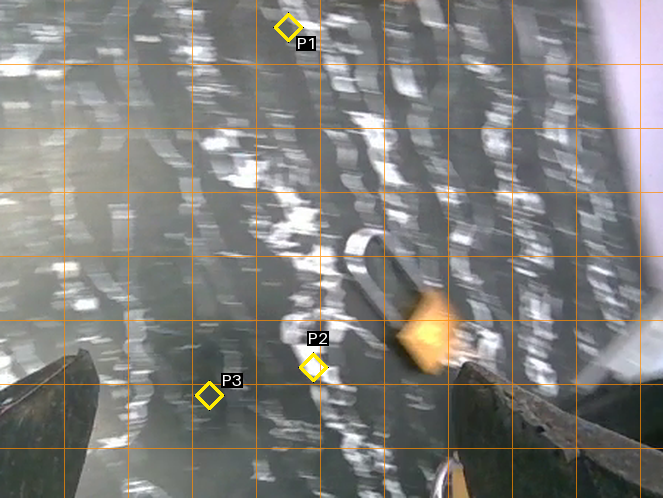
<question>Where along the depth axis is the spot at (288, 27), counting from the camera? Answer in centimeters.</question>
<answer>It's roughly 45.4 centimeters from the lens.</answer>
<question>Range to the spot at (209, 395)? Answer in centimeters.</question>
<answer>About 39.0 centimeters from the camera.</answer>
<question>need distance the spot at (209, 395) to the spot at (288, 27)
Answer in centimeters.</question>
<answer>Around 26.0 centimeters.</answer>
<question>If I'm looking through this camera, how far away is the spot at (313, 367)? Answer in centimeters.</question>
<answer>Close to 44.8 centimeters.</answer>
